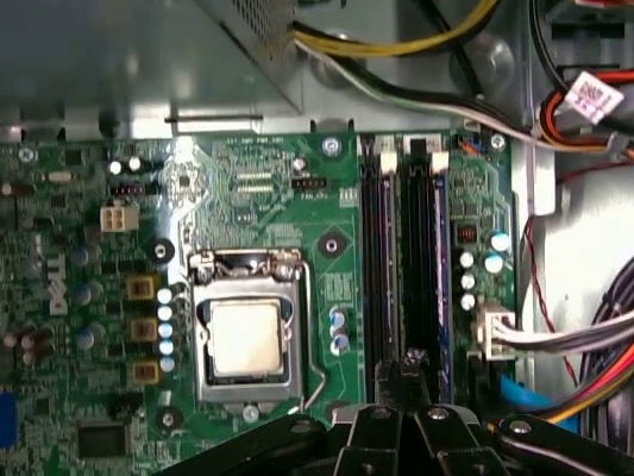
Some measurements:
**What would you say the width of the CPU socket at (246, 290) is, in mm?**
Just about 46 mm.

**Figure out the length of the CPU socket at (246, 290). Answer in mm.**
Roughly 66 mm at its longest.

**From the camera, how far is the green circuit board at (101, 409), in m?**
Its depth is about 0.207 m.

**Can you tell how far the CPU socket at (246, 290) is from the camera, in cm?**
About 20.2 cm from the camera.

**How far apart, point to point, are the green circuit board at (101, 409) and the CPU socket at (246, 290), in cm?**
Close to 8.6 cm.

